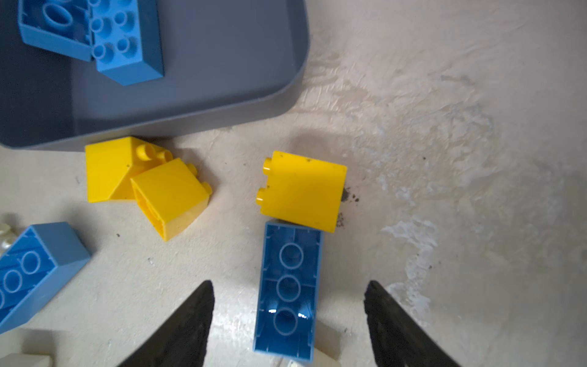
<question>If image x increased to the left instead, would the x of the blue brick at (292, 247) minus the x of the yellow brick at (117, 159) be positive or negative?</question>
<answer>negative</answer>
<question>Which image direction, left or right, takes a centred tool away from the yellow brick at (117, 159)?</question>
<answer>right</answer>
